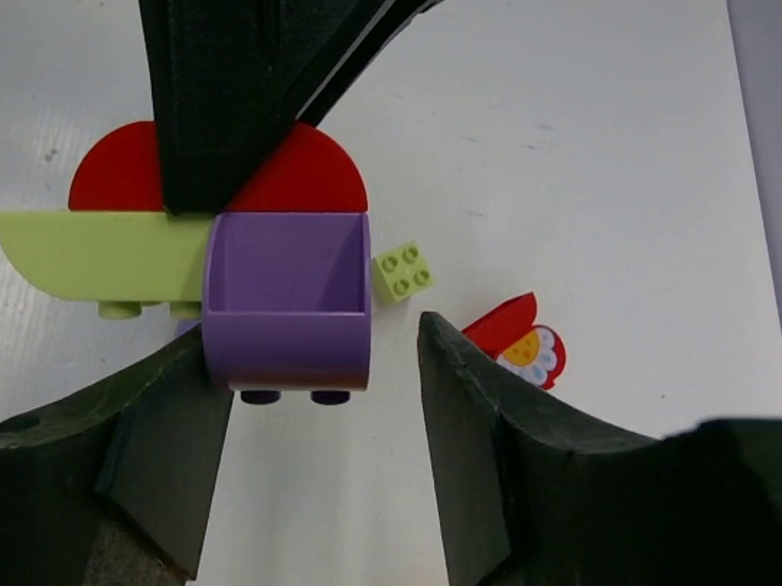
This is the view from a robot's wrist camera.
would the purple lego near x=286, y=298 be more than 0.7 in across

Yes.

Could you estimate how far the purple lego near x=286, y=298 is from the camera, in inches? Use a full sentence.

Seen from the camera, the purple lego near x=286, y=298 lies at a depth of 4.4 in.

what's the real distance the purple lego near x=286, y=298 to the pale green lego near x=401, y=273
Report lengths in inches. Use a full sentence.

In the real scene, the purple lego near x=286, y=298 and the pale green lego near x=401, y=273 are separated by 9.8 in, point to point.

